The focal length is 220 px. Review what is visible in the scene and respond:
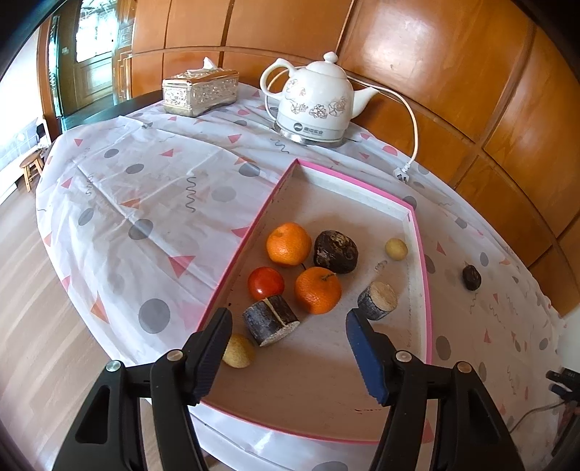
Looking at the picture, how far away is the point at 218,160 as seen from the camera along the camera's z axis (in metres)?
0.297

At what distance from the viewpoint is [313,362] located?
0.162 metres

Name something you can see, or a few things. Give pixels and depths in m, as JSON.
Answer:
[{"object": "pink-rimmed tray", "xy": [420, 275], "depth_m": 0.216}, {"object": "patterned tablecloth", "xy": [152, 203], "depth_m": 0.229}, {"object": "tomato", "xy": [265, 282], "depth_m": 0.172}, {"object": "dark round fruit", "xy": [336, 251], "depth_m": 0.204}]

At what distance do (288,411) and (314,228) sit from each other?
0.620 ft

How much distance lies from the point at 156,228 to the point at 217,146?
0.176 meters

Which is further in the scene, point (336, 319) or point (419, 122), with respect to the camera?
point (419, 122)

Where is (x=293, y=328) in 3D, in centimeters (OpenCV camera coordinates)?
(0.4, 5.8, 16.5)

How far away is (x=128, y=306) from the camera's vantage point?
15.6 centimetres

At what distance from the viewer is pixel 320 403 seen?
142mm

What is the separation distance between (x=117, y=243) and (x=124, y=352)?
112 mm

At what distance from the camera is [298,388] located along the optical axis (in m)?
0.146

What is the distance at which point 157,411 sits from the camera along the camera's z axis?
4.4 cm

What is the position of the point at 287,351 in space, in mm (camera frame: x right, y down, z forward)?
(0, 78, 163)

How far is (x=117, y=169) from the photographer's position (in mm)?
256

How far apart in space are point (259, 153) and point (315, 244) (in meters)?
0.200

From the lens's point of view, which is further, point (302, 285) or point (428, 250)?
point (428, 250)

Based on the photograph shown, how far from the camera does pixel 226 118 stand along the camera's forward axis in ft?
1.341

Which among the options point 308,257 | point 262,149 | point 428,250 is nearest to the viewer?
point 308,257
